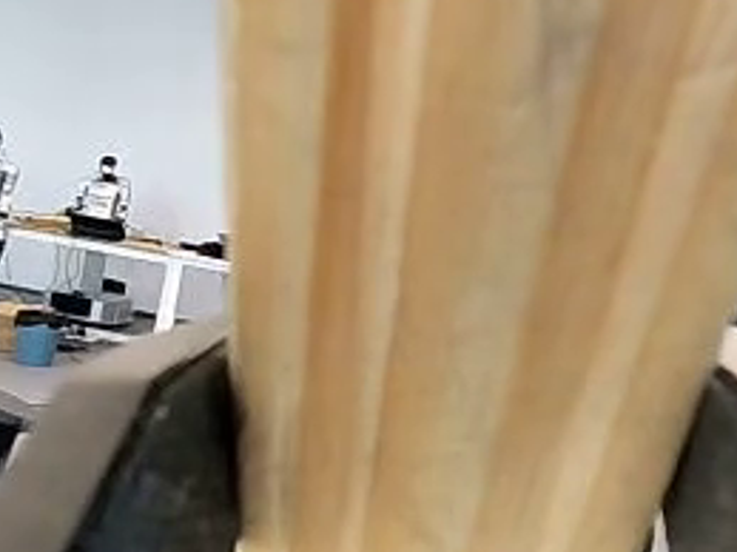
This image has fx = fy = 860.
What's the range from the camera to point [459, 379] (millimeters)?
70 mm
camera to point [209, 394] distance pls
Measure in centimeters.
8 cm
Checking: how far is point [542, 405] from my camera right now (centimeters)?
7 cm
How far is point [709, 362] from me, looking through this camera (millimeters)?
70 mm
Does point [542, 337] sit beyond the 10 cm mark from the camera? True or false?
False
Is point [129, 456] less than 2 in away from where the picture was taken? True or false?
False
